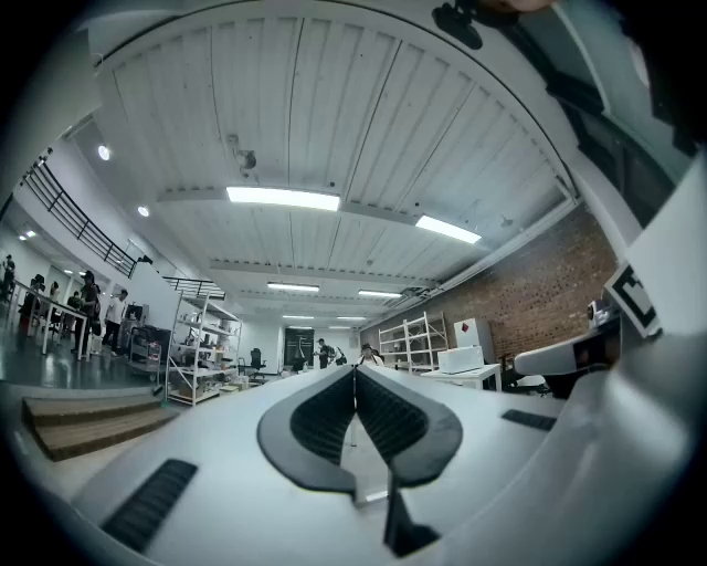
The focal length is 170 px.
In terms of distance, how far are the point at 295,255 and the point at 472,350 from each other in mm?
3350

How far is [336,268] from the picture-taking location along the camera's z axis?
3.83 m

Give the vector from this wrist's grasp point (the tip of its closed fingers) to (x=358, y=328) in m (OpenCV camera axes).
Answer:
(0.231, 1.928, 7.027)

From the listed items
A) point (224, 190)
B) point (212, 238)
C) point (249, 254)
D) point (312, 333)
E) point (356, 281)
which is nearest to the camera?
point (224, 190)

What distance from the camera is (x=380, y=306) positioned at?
20.074 feet

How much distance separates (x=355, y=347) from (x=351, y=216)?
5.96 meters

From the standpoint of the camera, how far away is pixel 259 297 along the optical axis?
5.00 metres

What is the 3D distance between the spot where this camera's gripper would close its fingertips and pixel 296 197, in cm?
182.5

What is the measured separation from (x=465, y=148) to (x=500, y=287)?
2.88 meters

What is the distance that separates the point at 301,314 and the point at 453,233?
544.3 cm

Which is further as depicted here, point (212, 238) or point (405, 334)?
point (405, 334)

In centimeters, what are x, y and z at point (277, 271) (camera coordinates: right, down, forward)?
(-167.0, -27.0, 353.0)

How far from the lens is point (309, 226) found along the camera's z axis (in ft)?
8.33

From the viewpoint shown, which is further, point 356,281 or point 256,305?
point 256,305

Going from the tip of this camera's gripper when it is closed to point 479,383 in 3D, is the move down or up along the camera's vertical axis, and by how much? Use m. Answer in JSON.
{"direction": "down", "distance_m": 0.951}

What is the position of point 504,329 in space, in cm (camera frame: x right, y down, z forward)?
(312.4, 96.1, 269.4)

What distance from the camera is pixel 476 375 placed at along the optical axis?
1.33 meters

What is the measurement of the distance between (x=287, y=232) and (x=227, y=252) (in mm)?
1601

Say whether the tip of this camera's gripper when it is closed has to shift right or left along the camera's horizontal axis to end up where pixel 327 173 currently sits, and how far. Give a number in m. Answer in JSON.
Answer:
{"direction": "left", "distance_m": 0.302}

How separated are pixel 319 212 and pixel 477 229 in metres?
2.77

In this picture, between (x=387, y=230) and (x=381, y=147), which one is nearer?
(x=381, y=147)

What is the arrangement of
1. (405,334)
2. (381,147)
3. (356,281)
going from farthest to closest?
(405,334), (356,281), (381,147)

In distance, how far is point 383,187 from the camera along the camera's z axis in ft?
6.33

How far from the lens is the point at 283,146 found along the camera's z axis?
1.38 metres

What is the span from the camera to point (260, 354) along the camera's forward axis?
538.0 centimetres

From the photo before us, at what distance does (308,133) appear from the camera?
1.29 m

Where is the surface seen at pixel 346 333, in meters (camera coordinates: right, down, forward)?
(-0.282, 2.112, 6.907)
